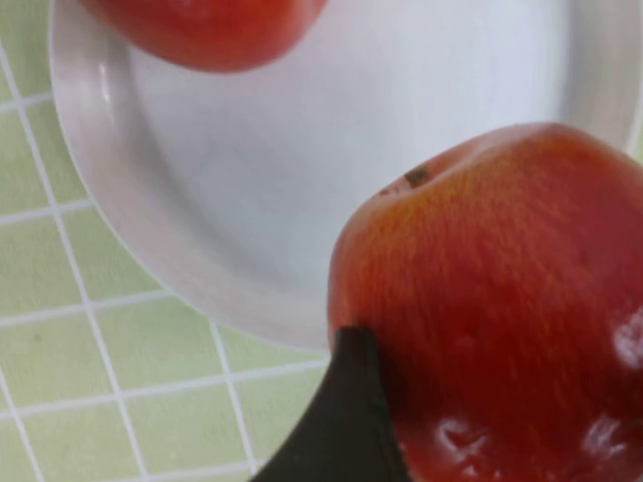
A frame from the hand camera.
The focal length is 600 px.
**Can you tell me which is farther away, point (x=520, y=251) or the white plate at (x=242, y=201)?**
white plate at (x=242, y=201)

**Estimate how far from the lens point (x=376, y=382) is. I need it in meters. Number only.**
0.088

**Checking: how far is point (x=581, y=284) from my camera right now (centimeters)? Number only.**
8.9

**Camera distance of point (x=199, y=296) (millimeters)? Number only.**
219

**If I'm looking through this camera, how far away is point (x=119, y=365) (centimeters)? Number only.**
24.7

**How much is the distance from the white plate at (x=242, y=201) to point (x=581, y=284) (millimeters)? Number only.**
152

